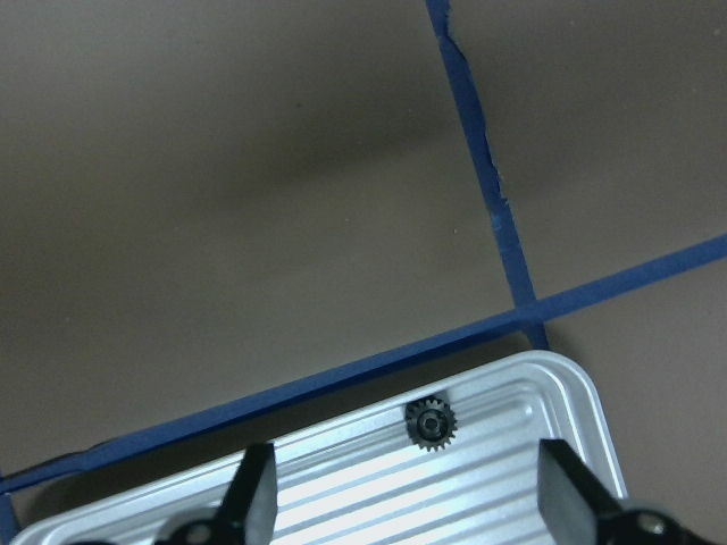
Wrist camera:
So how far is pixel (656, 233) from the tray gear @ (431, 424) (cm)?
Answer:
Roughly 12.9 centimeters
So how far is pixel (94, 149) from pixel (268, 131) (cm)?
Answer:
Roughly 7.1 centimeters
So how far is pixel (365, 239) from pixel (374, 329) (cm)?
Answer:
Roughly 3.9 centimeters
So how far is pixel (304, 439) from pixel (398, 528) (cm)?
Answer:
Roughly 5.7 centimeters
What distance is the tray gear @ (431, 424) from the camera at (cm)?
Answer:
Roughly 22.0 centimeters
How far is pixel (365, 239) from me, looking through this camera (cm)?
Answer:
Roughly 22.5 centimeters
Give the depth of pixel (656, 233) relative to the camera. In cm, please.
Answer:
Roughly 23.2 centimeters
